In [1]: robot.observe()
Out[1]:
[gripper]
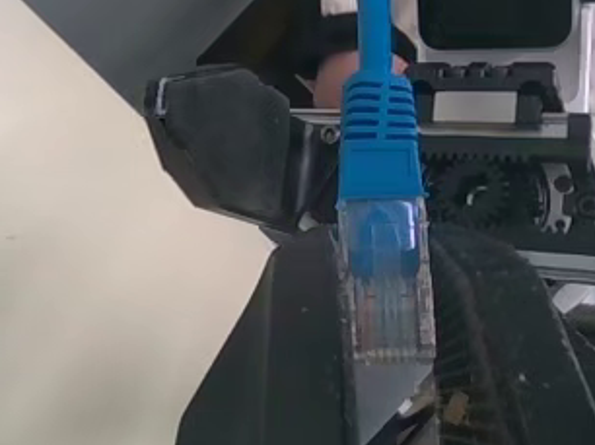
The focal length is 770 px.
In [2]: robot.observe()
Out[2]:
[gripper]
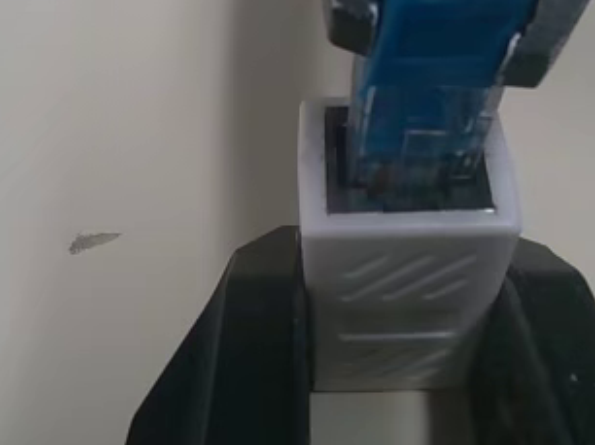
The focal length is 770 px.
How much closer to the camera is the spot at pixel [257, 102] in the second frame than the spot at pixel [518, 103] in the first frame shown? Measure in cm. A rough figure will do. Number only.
5
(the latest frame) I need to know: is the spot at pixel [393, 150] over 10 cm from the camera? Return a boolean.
False
